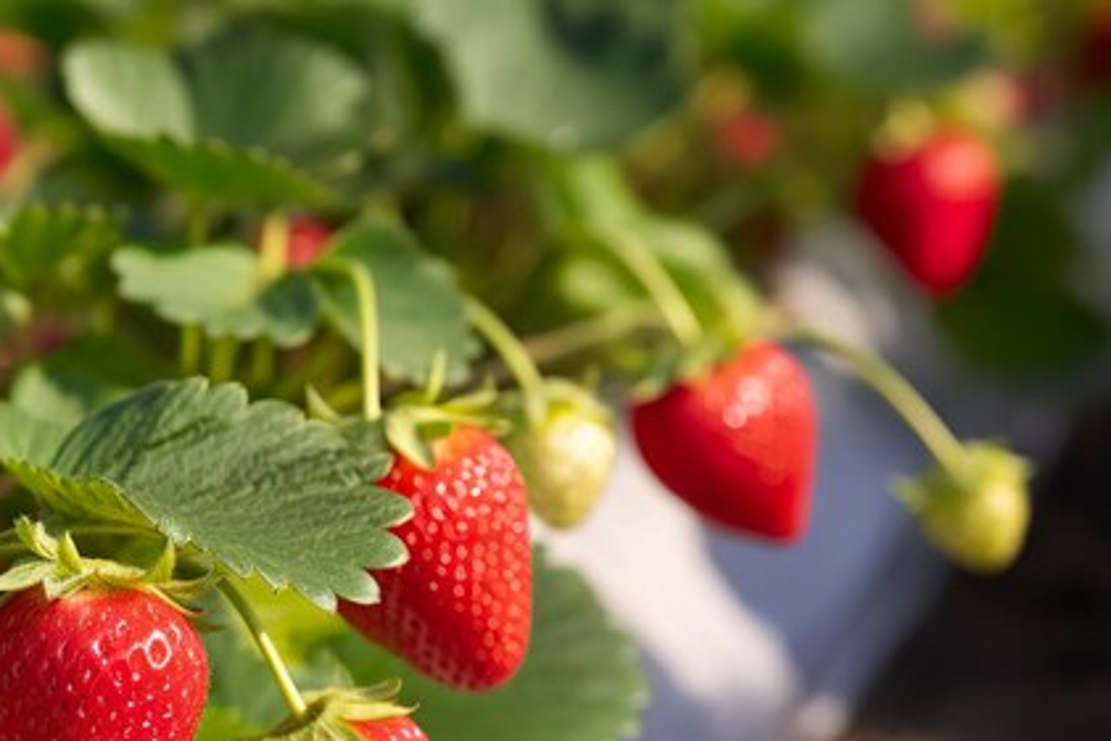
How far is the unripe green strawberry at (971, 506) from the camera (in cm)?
75.0
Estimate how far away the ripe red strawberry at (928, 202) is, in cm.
100.7
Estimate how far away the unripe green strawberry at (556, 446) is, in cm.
66.7
